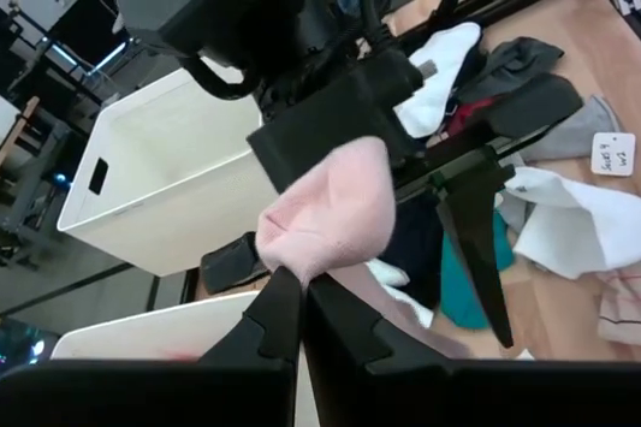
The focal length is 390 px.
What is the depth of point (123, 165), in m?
0.760
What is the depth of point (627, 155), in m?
0.408
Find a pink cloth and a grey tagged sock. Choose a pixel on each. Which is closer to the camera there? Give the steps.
Pink cloth: pixel (623, 302), depth ≈ 34.1 cm
Grey tagged sock: pixel (567, 142), depth ≈ 44.3 cm
Comparison: 34.1 < 44.3
Closer to the camera: pink cloth
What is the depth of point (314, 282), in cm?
9.5
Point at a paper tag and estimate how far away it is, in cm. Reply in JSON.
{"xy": [612, 143], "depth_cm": 41.6}
